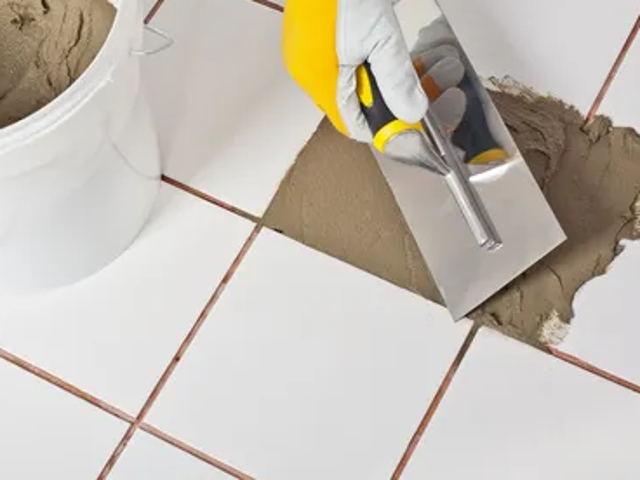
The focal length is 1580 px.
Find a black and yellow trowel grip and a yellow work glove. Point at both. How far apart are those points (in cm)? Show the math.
Black and yellow trowel grip: at (380, 110), depth ~ 135.5 cm
Yellow work glove: at (346, 42), depth ~ 134.6 cm
Difference across the image ~ 6.4 cm
Depth difference = 135.5 - 134.6 = 0.9 cm
Straight-line distance = sqrt(difference across the image**2 + depth difference**2) = sqrt(6.4**2 + 0.9**2) = 6.5 cm
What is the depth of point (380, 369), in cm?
140.0
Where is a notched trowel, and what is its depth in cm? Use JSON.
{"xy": [458, 169], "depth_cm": 138.3}
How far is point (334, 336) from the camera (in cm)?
141.8
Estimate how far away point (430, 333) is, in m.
1.412
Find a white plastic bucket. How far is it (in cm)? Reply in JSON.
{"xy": [33, 160], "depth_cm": 125.0}
